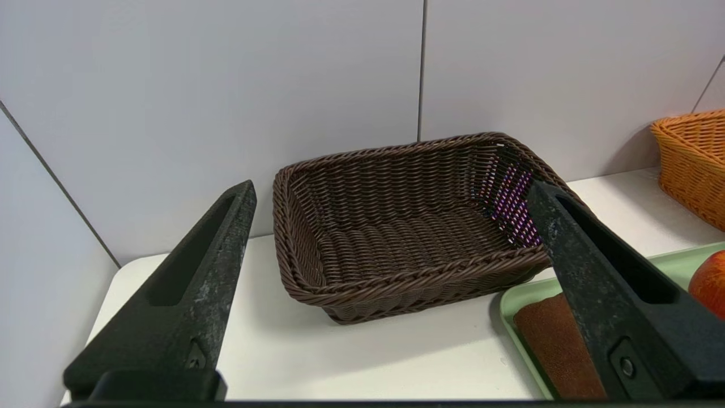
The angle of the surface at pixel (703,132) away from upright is 19°.
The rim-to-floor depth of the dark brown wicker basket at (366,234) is 9.5 cm.
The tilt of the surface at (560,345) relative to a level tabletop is 47°.
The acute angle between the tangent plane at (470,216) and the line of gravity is 87°.
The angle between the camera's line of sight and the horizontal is 39°.
